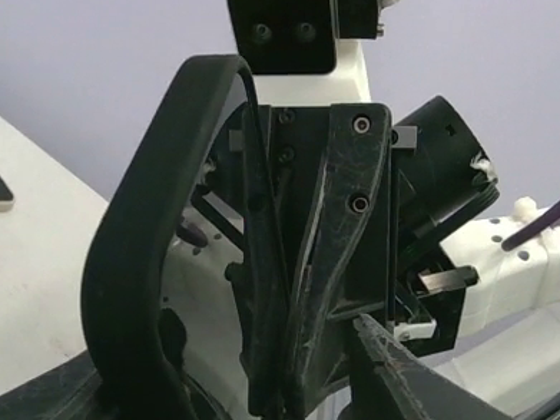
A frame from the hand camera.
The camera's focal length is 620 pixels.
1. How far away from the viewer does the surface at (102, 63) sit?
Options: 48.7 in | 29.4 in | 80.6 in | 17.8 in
29.4 in
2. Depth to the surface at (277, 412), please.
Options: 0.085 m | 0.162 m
0.162 m
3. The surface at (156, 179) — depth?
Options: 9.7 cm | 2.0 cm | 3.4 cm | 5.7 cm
9.7 cm
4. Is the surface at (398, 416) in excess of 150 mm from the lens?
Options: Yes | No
No
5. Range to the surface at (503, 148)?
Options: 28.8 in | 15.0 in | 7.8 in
28.8 in
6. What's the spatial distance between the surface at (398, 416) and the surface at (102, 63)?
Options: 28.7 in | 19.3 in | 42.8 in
28.7 in
